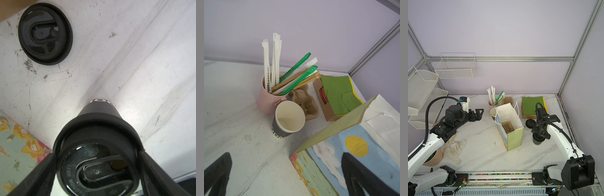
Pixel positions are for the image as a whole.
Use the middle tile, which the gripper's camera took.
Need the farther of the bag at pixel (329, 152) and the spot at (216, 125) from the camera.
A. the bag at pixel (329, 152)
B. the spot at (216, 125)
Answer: B.
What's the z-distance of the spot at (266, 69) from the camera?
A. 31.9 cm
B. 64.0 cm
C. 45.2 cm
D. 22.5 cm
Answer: A.
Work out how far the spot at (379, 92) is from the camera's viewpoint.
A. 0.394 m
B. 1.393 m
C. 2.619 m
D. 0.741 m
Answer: D.
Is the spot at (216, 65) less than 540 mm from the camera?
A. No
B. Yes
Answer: B.
